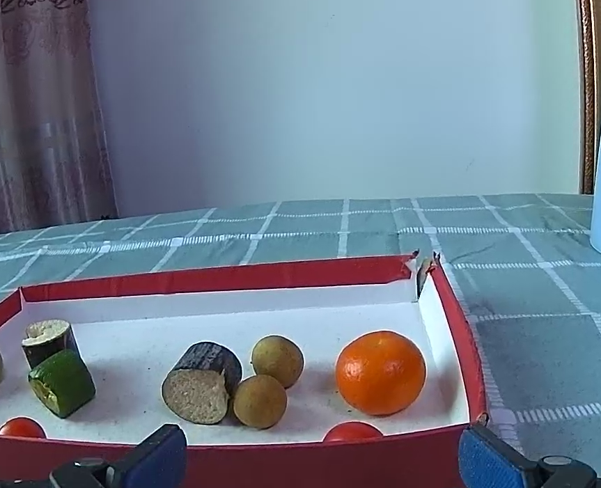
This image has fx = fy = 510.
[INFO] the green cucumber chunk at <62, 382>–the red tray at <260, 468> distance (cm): 13.4
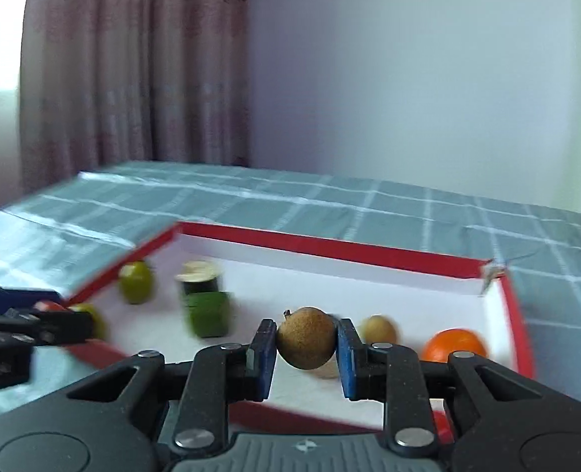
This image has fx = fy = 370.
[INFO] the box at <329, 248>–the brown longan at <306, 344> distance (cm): 22.3
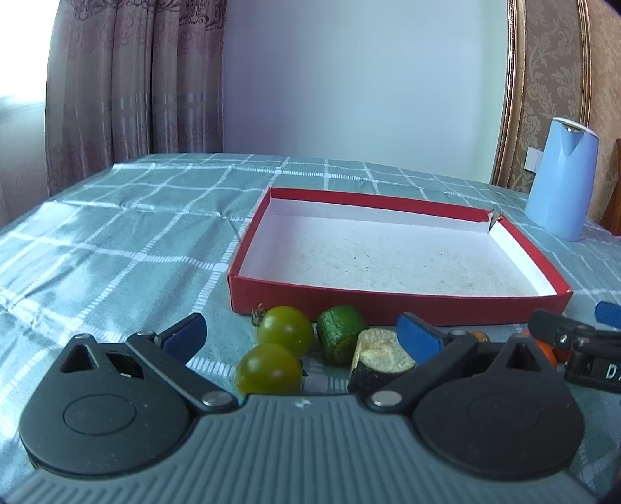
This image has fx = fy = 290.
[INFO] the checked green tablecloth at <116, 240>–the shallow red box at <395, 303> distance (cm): 29.3
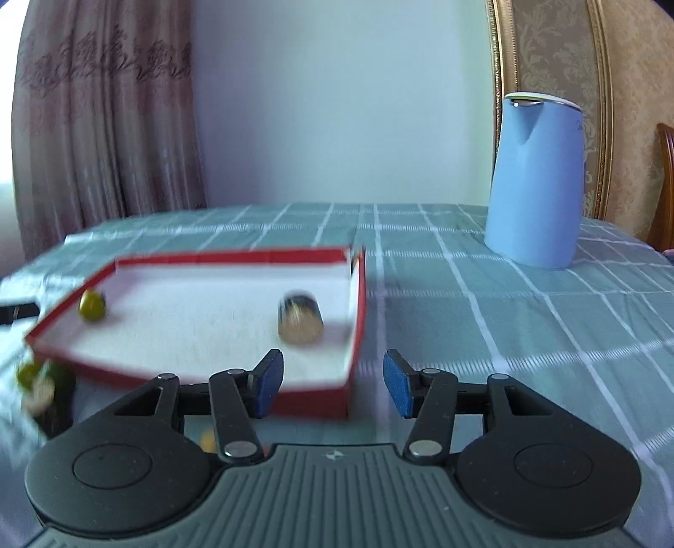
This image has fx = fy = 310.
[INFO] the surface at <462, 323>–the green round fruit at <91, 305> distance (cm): 37.5
